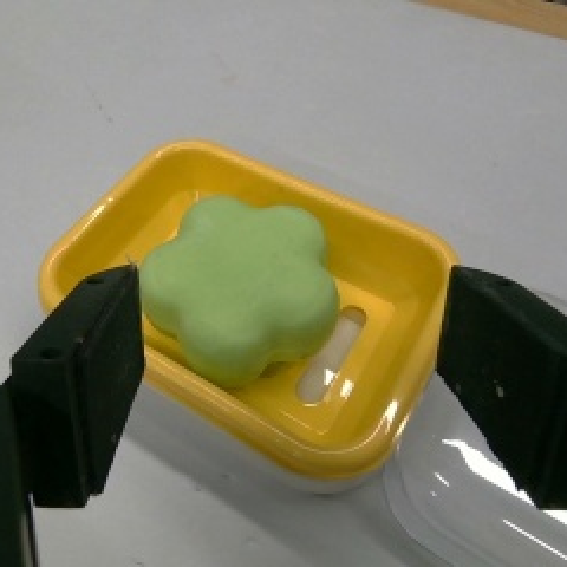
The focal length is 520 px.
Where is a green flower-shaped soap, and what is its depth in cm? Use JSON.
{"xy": [239, 294], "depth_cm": 15.4}
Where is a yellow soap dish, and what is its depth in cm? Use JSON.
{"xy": [341, 419], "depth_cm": 16.8}
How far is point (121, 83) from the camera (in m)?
0.294
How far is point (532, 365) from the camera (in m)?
0.075
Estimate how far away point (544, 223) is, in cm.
22.1
